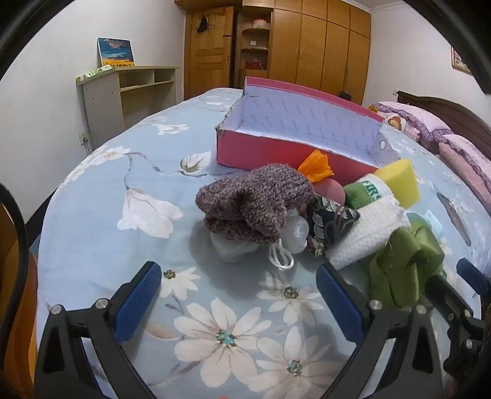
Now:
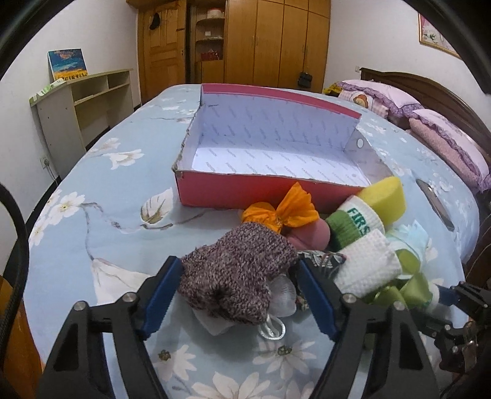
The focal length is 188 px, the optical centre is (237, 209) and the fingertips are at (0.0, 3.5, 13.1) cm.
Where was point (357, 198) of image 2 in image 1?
[372, 175]
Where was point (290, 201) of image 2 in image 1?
[310, 161]
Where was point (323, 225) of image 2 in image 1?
[338, 186]
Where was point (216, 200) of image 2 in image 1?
[247, 163]
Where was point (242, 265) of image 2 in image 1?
[264, 188]
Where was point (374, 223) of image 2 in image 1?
[386, 193]
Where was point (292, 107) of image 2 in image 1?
[323, 106]
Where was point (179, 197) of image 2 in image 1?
[216, 157]
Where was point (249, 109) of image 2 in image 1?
[285, 103]
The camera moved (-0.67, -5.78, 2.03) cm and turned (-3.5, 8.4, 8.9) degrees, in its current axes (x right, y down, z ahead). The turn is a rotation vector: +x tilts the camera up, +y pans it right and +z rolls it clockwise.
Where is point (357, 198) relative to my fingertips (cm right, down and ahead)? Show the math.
In image 1: (372, 175)
Lens distortion: too large to triangulate
Depth by eye: about 16.5 cm
Right of the camera: about 12.4 cm
Down from the camera: about -1.2 cm
From the fingertips = (right, down, depth) - fingertips = (12.4, -1.2, 16.5) - (0.0, 3.5, 13.1) = (12.4, -4.7, 3.4) cm
Between the fingers? no
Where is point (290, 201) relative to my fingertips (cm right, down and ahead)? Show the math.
In image 1: (310, 161)
Lens distortion: small
Without the rotation = (310, 161) rotated by (3.5, -8.4, -8.9) degrees = (272, 142)
Parallax in y = 142 - 201 = -59 px
Pixels from centre = 142 - 209 = -67 px
Depth = (focal length * move down - pixels from centre * move ahead) / parallax = (188 * (-5.78) - (-67) * 2.03) / (-59) = (-1086.64 - (-136.01)) / (-59) = -950.63 / (-59) = 16.1 cm
Right of the camera = (x - centre x) * depth / focal length = (290 - 237) * 16.1 / 188 = 4.5 cm
Down from the camera = (y - centre y) * depth / focal length = (201 - 209) * 16.1 / 188 = -0.7 cm
From the fingertips = (right, down, depth) - fingertips = (4.5, -0.7, 16.1) - (0.0, 3.5, 13.1) = (4.5, -4.2, 3.0) cm
Between the fingers? no
